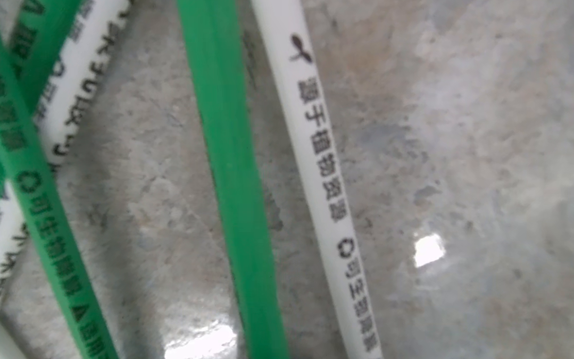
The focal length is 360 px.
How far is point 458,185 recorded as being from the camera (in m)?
0.079

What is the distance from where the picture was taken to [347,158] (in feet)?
0.261

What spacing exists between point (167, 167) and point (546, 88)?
0.082 meters

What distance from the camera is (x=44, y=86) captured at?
0.073 m

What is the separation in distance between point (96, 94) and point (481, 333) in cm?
10.5

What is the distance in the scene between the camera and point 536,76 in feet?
0.236

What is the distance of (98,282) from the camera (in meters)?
0.093

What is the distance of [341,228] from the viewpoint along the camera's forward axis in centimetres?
7.5

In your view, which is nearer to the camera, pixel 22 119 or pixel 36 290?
pixel 22 119

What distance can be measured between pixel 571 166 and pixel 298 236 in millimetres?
60

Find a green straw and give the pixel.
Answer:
(231, 172)

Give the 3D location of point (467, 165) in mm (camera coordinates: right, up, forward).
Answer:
(39, 3, 78)

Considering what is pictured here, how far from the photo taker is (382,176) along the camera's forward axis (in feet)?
0.262

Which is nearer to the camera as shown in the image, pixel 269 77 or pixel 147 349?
pixel 269 77

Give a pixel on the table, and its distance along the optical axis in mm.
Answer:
(569, 140), 74 mm

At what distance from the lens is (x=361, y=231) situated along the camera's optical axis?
8.4 centimetres

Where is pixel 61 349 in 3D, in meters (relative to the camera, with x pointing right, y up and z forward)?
(-0.064, -0.045, 0.100)
